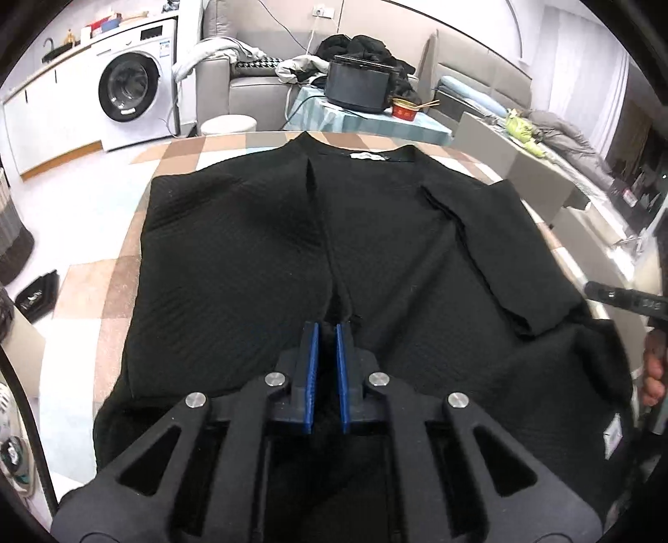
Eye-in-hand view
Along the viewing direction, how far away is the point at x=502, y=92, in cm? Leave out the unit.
230.7
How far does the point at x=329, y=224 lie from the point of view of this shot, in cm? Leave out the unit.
20.6
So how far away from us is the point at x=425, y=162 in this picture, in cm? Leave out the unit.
32.5
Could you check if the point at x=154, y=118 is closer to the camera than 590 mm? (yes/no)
no
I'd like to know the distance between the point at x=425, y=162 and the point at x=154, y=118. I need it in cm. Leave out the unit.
202.6
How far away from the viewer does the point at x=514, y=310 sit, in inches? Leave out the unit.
6.6
